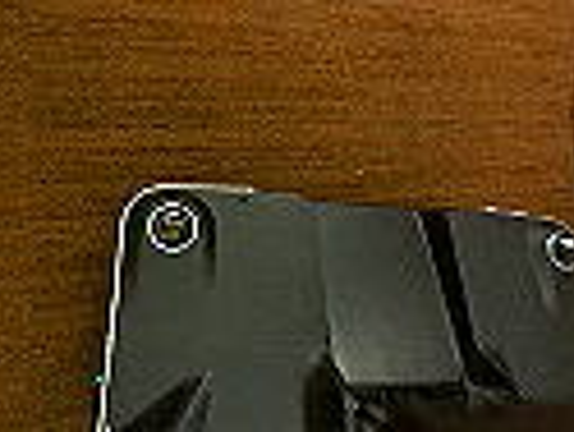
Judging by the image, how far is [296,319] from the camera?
0.47 m

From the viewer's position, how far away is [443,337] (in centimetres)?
53.4

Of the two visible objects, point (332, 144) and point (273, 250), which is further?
point (332, 144)

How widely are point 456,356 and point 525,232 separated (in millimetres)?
227

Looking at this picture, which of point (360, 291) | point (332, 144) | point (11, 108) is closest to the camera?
point (360, 291)

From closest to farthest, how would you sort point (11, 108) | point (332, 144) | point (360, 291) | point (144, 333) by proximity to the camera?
point (144, 333) → point (360, 291) → point (11, 108) → point (332, 144)

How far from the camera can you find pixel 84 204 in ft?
1.87

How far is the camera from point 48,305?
489mm

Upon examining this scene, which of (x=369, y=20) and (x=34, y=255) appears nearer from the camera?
(x=34, y=255)

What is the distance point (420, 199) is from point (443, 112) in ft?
0.93

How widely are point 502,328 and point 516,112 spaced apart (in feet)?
1.84

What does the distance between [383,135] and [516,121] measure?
29.0cm

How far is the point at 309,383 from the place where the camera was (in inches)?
17.43

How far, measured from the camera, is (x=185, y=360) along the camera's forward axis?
0.42 metres

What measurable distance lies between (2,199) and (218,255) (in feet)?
1.52

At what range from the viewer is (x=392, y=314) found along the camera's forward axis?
527 millimetres

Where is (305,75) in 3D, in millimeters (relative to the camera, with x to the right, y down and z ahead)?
(36, -277, 826)

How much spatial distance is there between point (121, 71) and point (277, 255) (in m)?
0.55

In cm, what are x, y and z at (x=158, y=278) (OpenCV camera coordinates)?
(-13.8, 6.7, 44.2)

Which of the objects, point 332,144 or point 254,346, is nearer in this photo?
point 254,346

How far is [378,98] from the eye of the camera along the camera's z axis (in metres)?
0.83

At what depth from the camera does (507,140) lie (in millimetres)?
842

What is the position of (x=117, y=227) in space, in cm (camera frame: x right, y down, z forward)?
(-20.2, 1.4, 48.9)
